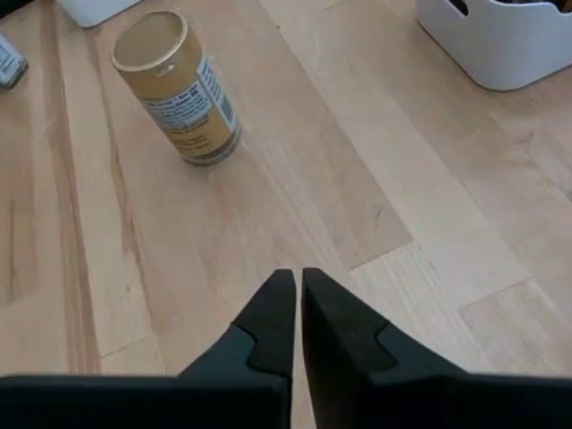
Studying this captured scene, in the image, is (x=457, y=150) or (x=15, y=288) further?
(x=15, y=288)

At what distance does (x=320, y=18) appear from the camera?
41.2cm

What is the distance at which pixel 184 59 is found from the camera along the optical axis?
0.277m

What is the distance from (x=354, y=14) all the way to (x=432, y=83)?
115 mm

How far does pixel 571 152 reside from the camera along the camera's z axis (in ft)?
0.957

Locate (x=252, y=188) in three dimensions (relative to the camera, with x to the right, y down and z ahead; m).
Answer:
(-0.027, -0.021, 0.339)

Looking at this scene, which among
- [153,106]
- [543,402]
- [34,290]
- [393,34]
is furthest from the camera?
[393,34]

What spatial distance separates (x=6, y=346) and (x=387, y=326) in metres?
0.356

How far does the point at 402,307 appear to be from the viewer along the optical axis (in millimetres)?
270

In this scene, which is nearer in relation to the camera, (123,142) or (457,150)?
(457,150)

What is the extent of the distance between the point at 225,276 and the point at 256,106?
6.20 inches

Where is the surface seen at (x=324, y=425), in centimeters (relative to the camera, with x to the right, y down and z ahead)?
(0.7, 3.9, 8.0)

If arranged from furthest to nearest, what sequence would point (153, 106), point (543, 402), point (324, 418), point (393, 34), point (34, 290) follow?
point (393, 34) > point (34, 290) > point (153, 106) > point (324, 418) > point (543, 402)

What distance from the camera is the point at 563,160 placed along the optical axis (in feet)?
0.952

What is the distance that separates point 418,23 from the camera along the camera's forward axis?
1.240 ft

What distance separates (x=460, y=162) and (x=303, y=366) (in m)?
0.253

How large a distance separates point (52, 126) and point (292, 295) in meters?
0.444

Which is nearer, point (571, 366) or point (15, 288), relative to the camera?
point (571, 366)

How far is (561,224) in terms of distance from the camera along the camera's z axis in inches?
10.69

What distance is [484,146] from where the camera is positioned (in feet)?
1.011

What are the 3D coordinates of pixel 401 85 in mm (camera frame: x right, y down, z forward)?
(91, -103, 351)

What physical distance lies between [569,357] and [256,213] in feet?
0.682

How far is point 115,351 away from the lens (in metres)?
0.300
